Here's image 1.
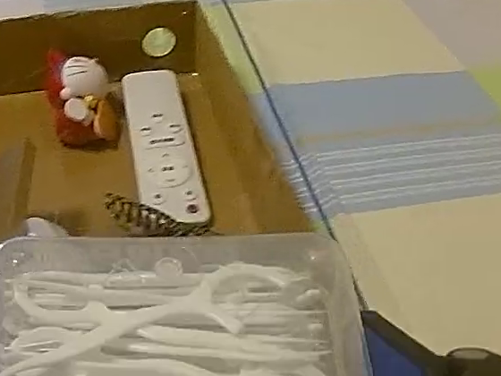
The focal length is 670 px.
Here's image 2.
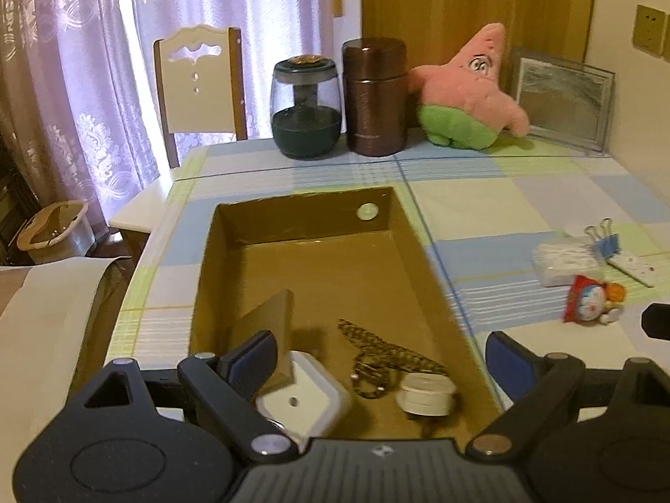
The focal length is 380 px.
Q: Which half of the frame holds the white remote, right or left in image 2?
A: right
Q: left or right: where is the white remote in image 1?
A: left
